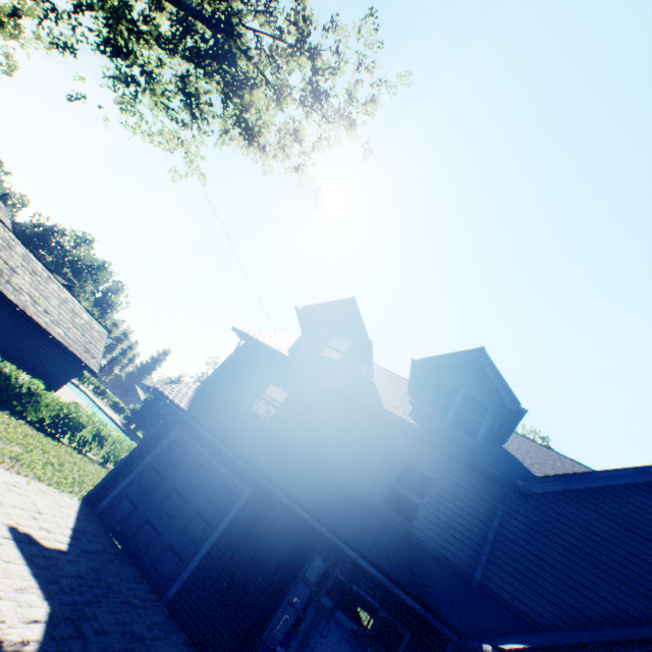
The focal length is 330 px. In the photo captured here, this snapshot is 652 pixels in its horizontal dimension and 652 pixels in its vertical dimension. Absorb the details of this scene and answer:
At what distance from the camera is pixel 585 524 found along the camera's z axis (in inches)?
300

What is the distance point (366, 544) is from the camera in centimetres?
704

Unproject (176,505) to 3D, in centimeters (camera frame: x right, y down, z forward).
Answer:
(-416, 502, 909)

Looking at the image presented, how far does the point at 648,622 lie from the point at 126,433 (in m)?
53.2

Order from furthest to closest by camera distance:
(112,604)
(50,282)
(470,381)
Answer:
(50,282) > (470,381) > (112,604)

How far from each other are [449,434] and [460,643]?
477 cm

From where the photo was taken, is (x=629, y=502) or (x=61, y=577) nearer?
(x=61, y=577)

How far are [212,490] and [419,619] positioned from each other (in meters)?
5.91

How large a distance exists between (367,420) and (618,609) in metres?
6.45

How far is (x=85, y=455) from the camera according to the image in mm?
17344

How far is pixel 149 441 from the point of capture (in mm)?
10438

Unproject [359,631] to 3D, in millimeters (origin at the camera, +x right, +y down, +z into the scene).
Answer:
(700, 6453, 6895)

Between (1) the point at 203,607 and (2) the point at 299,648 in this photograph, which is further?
(1) the point at 203,607

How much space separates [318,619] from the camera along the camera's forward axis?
7.19 meters

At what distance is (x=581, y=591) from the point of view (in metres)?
6.88

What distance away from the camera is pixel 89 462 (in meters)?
16.1

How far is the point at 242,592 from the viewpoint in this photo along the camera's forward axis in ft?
24.8

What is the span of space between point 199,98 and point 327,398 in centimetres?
1015

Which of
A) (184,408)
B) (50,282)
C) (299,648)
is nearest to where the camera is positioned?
(299,648)

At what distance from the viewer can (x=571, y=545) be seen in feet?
24.3

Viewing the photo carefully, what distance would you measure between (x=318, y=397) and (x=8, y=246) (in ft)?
58.5

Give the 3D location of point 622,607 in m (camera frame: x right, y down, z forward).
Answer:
(6.05, 5.74, 6.64)
